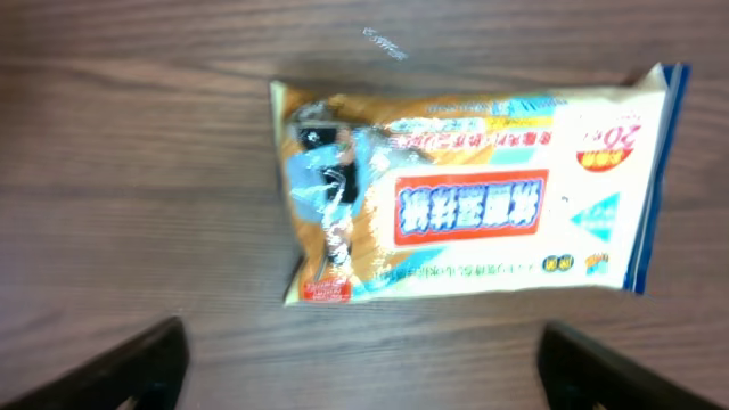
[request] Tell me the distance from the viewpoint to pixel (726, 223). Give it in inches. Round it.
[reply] 9 inches
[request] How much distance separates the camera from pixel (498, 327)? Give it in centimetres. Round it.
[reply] 26 centimetres
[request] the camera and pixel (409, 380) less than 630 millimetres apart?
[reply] yes
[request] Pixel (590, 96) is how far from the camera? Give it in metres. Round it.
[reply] 0.19 metres
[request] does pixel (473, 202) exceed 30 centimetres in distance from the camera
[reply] no
